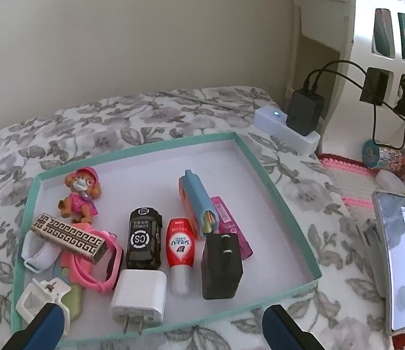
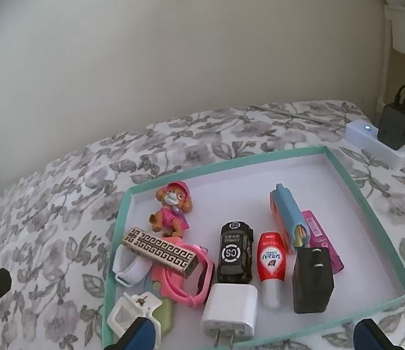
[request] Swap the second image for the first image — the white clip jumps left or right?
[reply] Left.
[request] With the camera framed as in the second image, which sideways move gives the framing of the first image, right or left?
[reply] Right.
